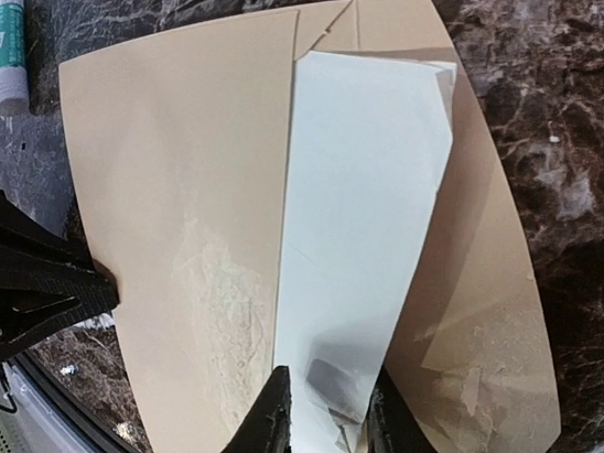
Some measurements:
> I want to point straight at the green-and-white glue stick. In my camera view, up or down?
Up.
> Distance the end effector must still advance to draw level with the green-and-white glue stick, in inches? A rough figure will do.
Approximately 4 inches.
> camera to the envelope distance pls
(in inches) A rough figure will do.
Approximately 4 inches.
